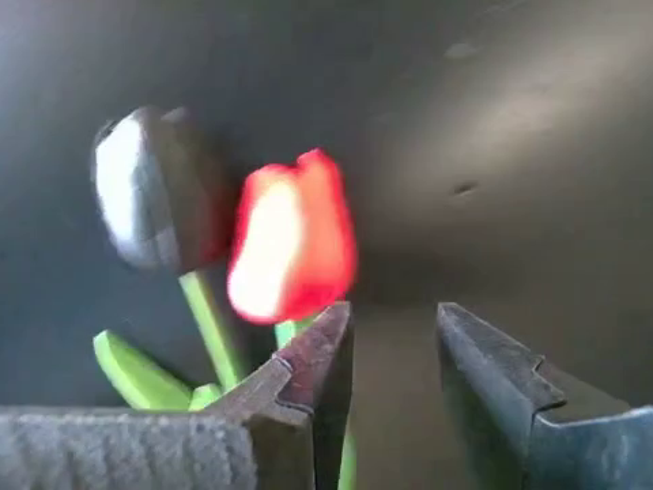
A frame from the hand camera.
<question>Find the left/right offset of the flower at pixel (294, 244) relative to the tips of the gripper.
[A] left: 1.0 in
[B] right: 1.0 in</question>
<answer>A</answer>
